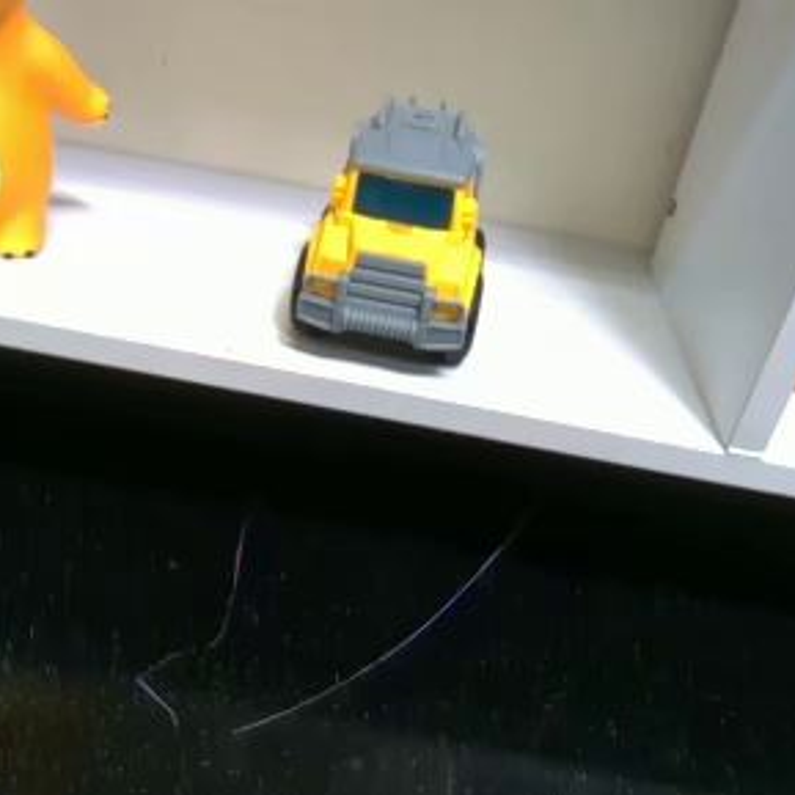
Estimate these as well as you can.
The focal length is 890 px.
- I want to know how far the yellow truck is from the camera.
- approx. 28.5 centimetres
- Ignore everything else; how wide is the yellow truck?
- approx. 5.3 centimetres
